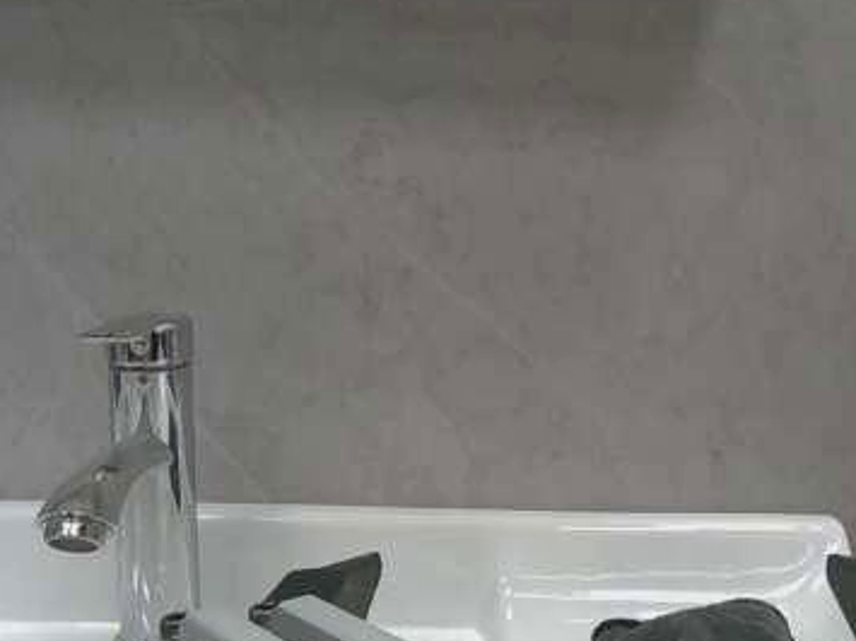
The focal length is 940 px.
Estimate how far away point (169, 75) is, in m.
0.550
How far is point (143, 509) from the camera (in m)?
0.494
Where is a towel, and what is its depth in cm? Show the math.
Position in the image: (695, 632)
Edge pixels: (599, 627), (789, 627)
Apparent size = 789 - 599 = 190 px
Real size ~ 10.6 cm
Distance = focal length * real size / apparent size = 940 * 10.6 / 190 = 52.4 cm
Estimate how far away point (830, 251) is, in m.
0.599
